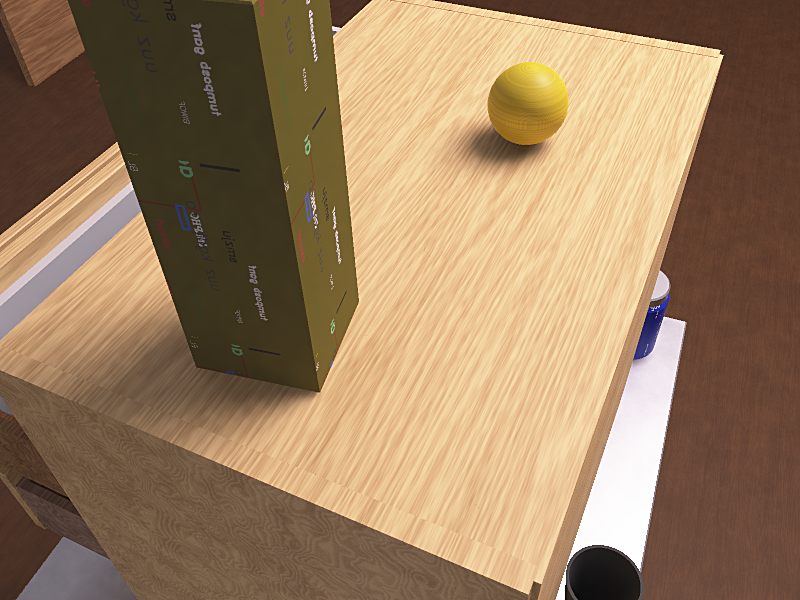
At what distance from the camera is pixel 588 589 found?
75.9 centimetres

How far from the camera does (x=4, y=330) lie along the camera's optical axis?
1.656 feet

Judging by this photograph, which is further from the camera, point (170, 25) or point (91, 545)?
point (91, 545)

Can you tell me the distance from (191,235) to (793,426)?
5.924 ft

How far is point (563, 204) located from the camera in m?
0.500

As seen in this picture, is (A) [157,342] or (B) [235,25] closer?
(B) [235,25]

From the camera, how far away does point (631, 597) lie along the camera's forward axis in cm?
70.5

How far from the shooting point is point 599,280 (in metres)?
0.449

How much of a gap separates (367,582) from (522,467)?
0.103 meters

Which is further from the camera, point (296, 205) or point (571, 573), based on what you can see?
point (571, 573)

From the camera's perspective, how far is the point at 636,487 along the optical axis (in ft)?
2.834

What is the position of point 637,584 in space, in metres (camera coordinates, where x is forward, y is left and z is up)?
(0.694, -0.218, -0.262)

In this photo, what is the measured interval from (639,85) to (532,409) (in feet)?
1.106

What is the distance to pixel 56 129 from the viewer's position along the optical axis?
278.6 centimetres

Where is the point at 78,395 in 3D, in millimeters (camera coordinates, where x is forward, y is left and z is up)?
(399, 170, -51)

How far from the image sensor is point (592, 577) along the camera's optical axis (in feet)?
2.443

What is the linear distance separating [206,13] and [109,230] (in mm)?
354

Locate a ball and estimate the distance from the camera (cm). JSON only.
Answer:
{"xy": [528, 103], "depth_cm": 50.7}
